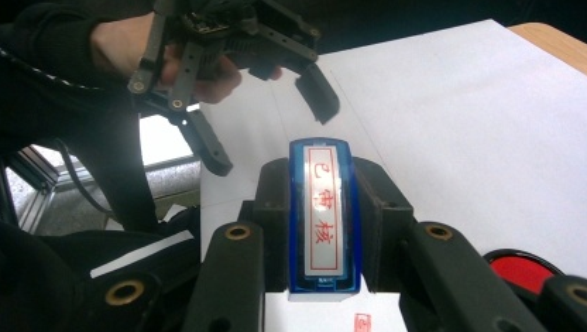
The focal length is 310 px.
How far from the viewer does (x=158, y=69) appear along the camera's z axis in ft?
0.62

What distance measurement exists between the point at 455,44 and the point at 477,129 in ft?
0.63

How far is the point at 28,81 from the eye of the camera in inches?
9.93

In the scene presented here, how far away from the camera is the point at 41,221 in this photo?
1.21 metres

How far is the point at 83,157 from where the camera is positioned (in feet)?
1.33

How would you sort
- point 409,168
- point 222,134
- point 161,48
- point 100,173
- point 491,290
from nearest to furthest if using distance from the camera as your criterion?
1. point 491,290
2. point 161,48
3. point 409,168
4. point 222,134
5. point 100,173

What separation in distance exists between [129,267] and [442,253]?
0.32 m

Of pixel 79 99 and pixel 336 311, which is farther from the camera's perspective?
pixel 79 99

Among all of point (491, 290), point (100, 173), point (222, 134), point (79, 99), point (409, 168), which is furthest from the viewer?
point (100, 173)

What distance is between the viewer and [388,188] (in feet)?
0.27

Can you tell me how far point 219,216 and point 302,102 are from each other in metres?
0.20

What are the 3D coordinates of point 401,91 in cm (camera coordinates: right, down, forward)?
(14.4, -10.0, 41.0)

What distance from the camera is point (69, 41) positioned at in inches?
9.47

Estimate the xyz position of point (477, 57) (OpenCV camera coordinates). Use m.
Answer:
(0.265, -0.157, 0.440)

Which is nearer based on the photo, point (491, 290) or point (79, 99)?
point (491, 290)

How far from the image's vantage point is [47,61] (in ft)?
0.80

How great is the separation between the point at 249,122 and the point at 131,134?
0.16 meters

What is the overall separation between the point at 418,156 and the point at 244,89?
260 mm

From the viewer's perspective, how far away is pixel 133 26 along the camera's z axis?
235 mm

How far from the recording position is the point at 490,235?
265mm

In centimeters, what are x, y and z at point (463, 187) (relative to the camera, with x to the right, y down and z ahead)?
(16.7, 2.1, 30.0)

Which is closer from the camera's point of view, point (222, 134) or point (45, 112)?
point (45, 112)

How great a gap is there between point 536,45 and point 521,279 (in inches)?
16.03
